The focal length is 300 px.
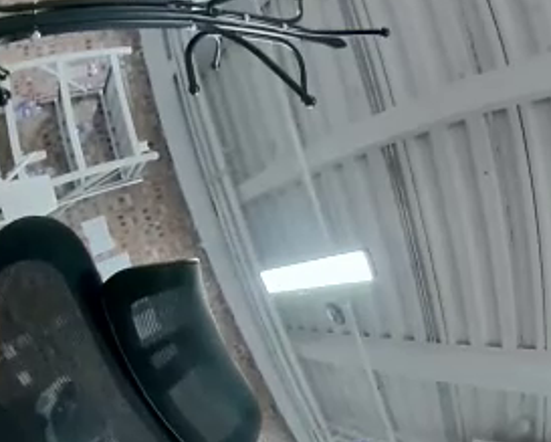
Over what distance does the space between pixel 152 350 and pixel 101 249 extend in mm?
2590

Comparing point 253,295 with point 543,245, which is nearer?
point 543,245

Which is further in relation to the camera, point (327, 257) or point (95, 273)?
point (327, 257)

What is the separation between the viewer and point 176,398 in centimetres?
38.9

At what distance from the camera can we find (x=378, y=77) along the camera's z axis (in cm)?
193.7

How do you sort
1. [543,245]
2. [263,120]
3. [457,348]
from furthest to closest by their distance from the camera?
[263,120]
[457,348]
[543,245]

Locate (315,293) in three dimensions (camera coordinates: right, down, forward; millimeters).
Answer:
(367, 682, 2819)

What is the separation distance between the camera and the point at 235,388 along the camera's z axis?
46.2 centimetres

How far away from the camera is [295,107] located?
2.567 m

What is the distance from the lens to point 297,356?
10.037 feet

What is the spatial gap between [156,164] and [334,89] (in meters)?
1.793

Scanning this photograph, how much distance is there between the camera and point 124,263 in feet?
8.772

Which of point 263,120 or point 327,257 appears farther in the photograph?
point 263,120

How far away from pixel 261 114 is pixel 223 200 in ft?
2.849

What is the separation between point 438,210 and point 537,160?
0.683 metres

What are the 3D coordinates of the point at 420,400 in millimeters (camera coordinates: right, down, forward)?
(1260, 1610, 2203)

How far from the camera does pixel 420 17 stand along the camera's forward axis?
5.306 ft

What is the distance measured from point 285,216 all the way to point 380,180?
38.72 inches

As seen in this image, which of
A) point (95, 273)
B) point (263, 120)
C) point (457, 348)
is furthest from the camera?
point (263, 120)

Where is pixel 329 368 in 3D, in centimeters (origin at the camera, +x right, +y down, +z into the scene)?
(51.4, 151.0, 285.7)

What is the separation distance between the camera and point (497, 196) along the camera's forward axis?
147.4 cm

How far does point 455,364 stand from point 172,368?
6.845ft

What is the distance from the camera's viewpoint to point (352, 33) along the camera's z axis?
0.615 m
